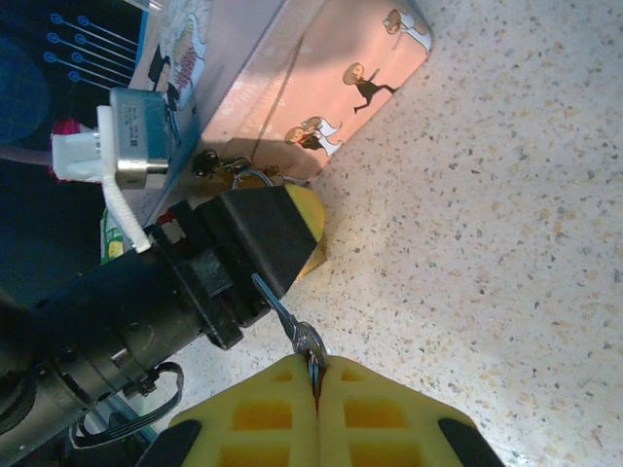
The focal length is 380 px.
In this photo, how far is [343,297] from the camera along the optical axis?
8.87 inches

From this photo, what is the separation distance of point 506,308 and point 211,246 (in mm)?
128

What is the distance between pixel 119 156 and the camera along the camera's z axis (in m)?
0.17

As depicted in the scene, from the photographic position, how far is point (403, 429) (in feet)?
0.20

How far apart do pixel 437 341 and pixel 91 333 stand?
0.15m

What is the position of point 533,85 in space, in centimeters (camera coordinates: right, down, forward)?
(9.3, -6.4, 16.0)

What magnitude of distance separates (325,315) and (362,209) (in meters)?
0.07

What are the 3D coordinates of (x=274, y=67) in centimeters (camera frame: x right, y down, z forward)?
(-1.8, -8.0, 17.8)

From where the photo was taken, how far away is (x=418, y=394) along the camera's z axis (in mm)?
71

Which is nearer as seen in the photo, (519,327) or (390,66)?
(519,327)

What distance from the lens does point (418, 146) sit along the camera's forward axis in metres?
0.20

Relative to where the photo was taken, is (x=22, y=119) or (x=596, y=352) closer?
(x=596, y=352)

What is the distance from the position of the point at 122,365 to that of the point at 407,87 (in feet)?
0.65

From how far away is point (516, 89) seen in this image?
165 mm

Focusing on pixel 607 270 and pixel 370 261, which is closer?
pixel 607 270

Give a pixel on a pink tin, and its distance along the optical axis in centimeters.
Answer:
(321, 88), 19.8 centimeters

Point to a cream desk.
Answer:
(506, 243)

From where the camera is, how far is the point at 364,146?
0.754 feet

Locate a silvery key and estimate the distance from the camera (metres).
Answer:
[295,329], 0.090 metres

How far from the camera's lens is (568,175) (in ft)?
0.48
